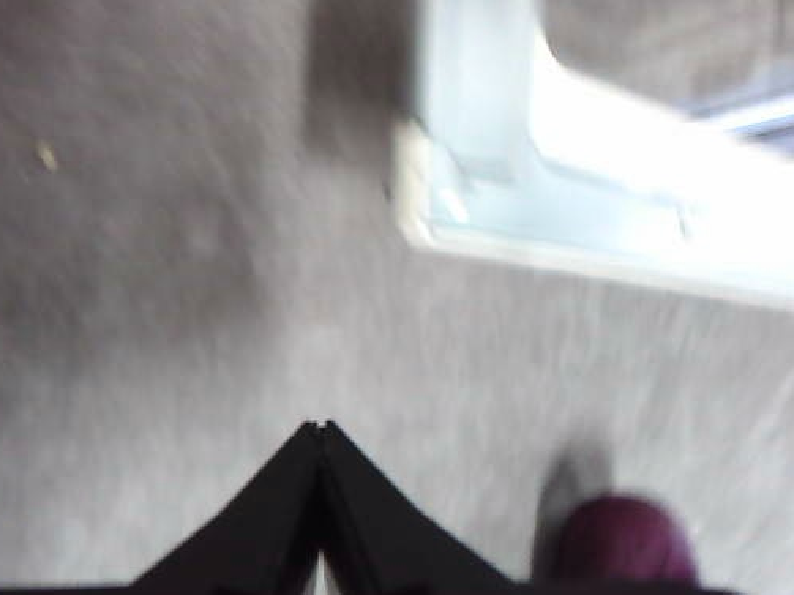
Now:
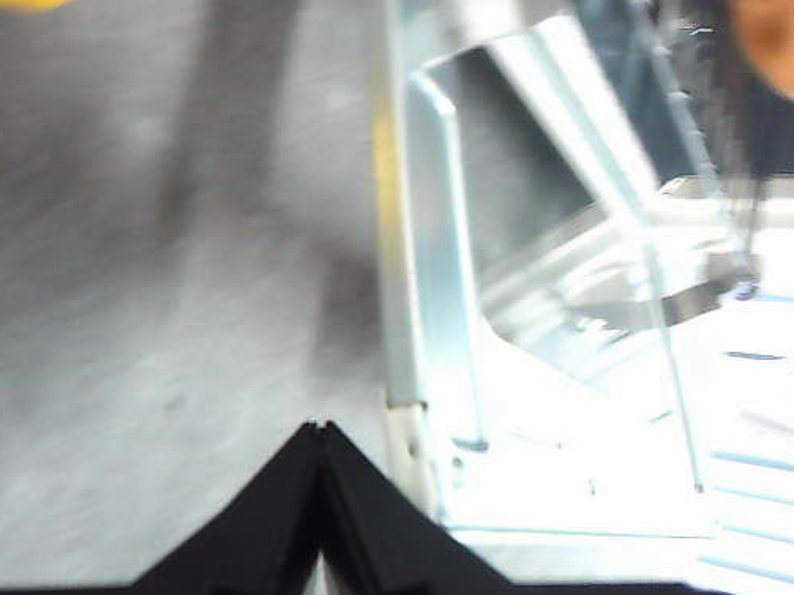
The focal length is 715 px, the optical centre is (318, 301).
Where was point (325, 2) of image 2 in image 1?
out of view
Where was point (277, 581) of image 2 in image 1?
on the gripper
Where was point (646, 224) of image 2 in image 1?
out of view
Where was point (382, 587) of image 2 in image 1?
on the gripper
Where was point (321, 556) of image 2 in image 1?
on the gripper
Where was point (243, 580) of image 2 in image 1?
on the gripper
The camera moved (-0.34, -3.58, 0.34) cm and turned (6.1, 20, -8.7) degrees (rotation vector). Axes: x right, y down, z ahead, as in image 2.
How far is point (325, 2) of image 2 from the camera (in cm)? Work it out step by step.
Same point in image 1: out of view, so can't triangulate
Estimated depth: about 23.0 cm
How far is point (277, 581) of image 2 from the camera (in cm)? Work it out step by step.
Same point in image 1: it moves with the camera, so can't triangulate
Estimated depth: about 8.3 cm
